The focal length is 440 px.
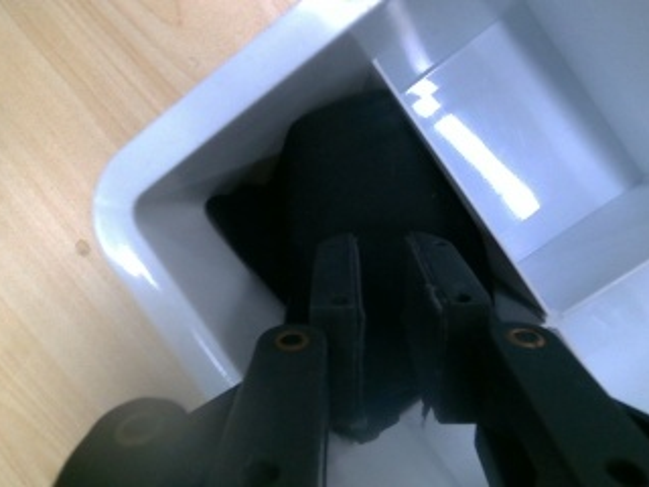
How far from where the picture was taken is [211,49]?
0.160 meters

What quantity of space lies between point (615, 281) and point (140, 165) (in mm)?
105

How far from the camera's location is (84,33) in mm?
166

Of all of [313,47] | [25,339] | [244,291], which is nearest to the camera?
[313,47]

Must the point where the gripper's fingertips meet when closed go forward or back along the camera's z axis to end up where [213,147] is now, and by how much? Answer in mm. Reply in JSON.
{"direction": "back", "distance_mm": 24}

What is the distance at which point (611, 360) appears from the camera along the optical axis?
0.499 ft

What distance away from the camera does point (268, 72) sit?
7.9 centimetres

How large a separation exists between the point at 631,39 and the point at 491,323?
9.0 cm

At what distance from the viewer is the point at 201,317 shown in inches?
3.42

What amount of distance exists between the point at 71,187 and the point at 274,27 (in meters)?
0.133

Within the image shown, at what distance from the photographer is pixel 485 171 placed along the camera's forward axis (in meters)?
0.150

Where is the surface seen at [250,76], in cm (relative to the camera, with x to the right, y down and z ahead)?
(-1.3, -3.0, 8.0)

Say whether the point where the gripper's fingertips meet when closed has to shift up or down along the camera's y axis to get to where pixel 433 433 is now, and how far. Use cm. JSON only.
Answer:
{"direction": "down", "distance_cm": 6.4}

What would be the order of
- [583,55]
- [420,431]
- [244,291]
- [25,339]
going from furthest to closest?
[25,339] > [420,431] > [583,55] > [244,291]

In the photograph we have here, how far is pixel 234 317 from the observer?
9.7 centimetres

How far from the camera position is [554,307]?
4.14 inches

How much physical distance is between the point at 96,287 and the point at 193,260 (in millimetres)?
105

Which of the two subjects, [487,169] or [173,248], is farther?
[487,169]

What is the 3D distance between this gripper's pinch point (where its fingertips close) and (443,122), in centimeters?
6.7

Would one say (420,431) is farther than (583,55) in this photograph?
Yes

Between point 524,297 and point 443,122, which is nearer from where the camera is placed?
point 524,297

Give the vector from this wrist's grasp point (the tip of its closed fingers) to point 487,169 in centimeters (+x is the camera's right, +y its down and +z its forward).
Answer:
(4.3, -3.2, 3.8)

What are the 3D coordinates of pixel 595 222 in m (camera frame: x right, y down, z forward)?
(0.087, -0.007, 0.138)

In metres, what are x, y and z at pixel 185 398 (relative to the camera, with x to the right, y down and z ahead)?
(-0.056, 0.063, 0.180)

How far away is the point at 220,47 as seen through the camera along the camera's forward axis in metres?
0.160

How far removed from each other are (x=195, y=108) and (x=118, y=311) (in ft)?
0.411

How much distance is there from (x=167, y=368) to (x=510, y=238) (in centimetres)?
14.1
